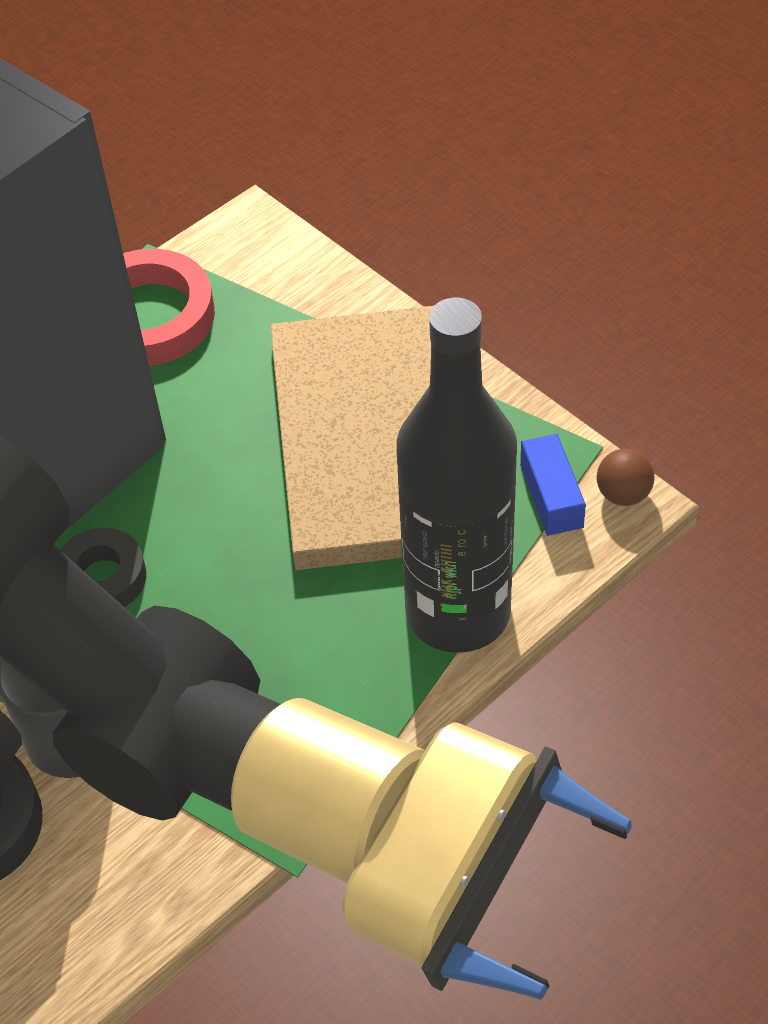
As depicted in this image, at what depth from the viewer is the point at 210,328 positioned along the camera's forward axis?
135.2cm

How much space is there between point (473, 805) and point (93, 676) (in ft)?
0.614

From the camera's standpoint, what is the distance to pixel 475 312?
93.7cm

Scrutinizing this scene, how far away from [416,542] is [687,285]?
161.6cm

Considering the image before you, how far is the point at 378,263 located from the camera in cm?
262.8

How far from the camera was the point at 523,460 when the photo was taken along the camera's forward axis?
1235 millimetres

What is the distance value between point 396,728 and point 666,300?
1573mm

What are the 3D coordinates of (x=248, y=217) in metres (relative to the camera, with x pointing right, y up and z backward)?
(-0.119, 0.259, -1.434)

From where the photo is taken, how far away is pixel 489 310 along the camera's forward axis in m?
2.556

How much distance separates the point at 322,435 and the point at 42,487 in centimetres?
52.8

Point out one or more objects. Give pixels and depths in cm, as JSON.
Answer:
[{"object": "block", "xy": [552, 484], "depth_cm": 120.1}, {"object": "bottle", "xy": [457, 493], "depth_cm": 100.6}]

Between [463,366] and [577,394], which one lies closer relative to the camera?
[463,366]

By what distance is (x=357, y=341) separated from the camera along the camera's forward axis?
1.305 m

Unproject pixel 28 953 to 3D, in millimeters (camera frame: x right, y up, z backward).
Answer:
(-225, -279, -1034)

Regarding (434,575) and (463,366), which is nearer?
(463,366)

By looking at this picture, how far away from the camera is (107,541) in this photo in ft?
3.940

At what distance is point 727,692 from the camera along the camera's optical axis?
2126mm

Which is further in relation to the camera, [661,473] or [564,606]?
[661,473]
